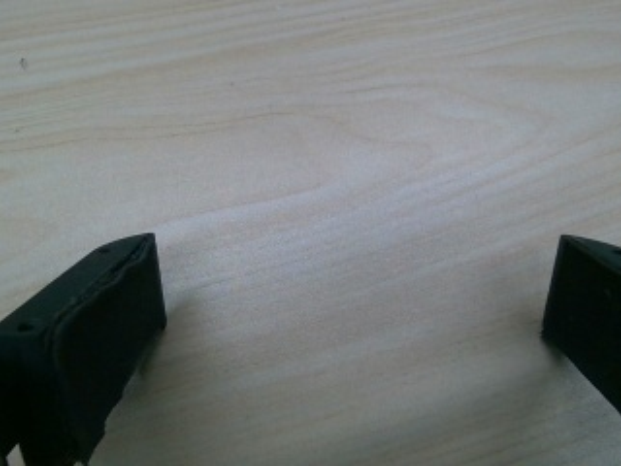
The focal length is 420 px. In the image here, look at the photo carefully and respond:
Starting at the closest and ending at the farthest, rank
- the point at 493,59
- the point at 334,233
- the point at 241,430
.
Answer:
the point at 241,430, the point at 334,233, the point at 493,59

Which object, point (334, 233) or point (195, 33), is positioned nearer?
point (334, 233)

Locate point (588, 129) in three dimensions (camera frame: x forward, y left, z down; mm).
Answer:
(127, -86, -32)

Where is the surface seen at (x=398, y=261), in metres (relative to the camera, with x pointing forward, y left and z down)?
(0.108, -0.023, 0.007)

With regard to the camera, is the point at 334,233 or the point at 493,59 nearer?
the point at 334,233

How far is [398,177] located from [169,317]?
0.235ft

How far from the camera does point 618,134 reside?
12.6 centimetres

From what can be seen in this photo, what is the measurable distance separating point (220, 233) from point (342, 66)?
0.071m

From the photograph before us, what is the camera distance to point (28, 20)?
0.153 metres

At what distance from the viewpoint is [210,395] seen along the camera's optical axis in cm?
9.5

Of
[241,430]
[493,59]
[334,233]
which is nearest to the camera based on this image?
[241,430]

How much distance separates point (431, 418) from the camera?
0.092 meters

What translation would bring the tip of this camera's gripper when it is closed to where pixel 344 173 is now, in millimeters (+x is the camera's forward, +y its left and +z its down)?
(7, 1, -24)

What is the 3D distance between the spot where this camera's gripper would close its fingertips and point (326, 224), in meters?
0.012

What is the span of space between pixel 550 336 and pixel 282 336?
63 millimetres

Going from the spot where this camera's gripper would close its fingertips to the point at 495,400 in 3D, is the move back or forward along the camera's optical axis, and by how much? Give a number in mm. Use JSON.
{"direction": "back", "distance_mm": 21}

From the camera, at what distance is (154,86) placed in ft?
0.449

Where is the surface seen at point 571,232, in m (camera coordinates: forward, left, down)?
(0.112, -0.070, 0.000)

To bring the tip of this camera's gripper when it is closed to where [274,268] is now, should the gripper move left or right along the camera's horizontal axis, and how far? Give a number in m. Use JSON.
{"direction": "left", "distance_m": 0.020}

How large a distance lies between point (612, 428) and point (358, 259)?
6.7 centimetres

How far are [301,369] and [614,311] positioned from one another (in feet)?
0.204

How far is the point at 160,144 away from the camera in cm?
12.6

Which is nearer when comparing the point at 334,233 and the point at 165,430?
the point at 165,430

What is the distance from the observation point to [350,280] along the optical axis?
0.349 ft

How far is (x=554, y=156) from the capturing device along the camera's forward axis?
12.3cm

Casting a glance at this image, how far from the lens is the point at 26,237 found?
0.113 metres
